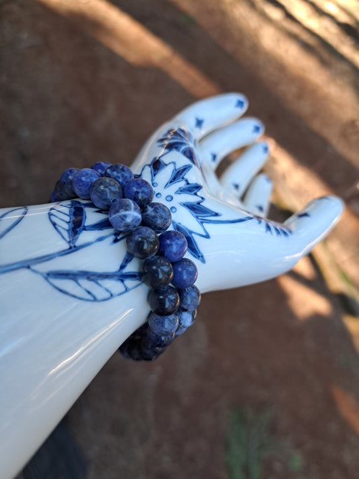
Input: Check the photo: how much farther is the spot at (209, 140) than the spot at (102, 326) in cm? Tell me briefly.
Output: About 6.8cm further away.
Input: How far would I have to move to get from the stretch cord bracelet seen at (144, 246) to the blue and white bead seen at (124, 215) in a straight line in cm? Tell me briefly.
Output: roughly 1.1cm
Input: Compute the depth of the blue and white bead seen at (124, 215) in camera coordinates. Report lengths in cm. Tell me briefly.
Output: The depth is 14.2cm.
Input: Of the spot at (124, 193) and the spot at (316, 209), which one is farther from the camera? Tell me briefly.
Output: My answer is the spot at (316, 209).
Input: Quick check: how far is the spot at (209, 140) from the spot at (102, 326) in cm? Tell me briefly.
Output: roughly 10.3cm
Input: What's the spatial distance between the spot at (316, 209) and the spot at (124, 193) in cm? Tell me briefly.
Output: 8.3cm or so.
